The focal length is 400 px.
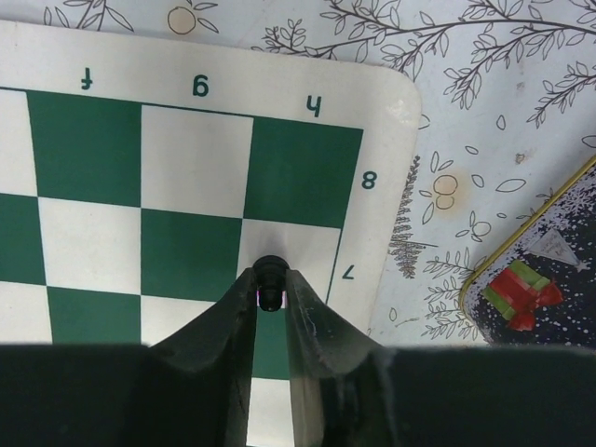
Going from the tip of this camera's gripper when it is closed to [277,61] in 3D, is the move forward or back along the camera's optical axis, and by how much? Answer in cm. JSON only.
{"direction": "back", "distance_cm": 2.0}

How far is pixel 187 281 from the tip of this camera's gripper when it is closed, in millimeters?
34

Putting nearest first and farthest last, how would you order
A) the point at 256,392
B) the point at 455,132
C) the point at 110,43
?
1. the point at 110,43
2. the point at 455,132
3. the point at 256,392

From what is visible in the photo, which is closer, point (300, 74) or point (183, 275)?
point (300, 74)

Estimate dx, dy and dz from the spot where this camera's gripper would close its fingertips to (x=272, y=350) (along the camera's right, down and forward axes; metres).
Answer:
(-0.001, 0.034, 0.022)

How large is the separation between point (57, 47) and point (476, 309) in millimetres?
172

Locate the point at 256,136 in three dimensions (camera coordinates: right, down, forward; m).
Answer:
(-0.014, -0.030, 0.137)

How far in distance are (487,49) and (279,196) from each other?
83 mm

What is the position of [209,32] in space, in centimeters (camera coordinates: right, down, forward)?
(-2.8, -6.0, 12.5)

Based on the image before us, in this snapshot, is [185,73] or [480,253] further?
[480,253]

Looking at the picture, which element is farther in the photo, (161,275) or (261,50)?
(161,275)

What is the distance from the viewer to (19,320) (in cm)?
15.6

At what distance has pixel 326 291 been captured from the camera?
16.1cm

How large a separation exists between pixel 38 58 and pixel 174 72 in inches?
1.69

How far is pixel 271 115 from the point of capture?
13.5 cm

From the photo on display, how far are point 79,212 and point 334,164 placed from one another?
0.094 m

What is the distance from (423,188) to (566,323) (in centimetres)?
6.1

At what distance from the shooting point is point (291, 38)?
128mm

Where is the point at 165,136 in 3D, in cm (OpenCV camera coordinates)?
(-4.5, -3.0, 13.4)

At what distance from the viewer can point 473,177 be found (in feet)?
0.493

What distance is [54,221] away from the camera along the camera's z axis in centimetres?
14.2

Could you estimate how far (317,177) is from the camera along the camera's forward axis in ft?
0.472

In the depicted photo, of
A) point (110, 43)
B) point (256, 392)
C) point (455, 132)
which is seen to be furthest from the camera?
point (256, 392)

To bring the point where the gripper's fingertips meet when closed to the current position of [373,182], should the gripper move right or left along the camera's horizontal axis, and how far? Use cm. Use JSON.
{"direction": "right", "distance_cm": 3.7}

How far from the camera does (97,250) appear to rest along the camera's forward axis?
14.7 centimetres

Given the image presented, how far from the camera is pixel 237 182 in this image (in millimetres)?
142

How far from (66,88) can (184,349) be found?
0.332 ft
